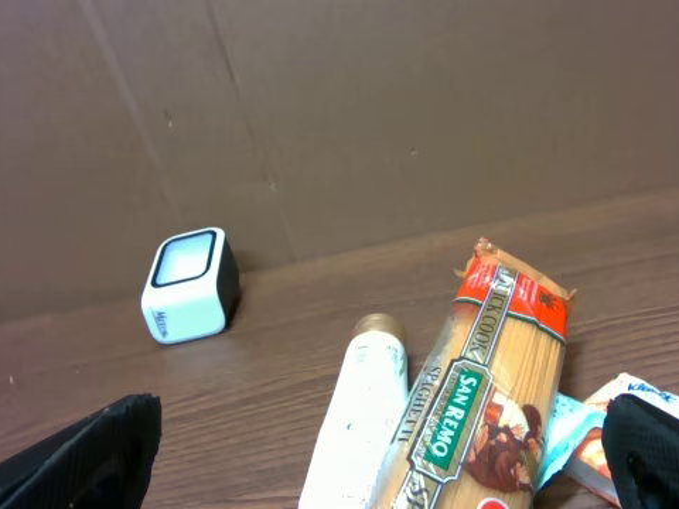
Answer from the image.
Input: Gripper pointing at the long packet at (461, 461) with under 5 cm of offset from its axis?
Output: No.
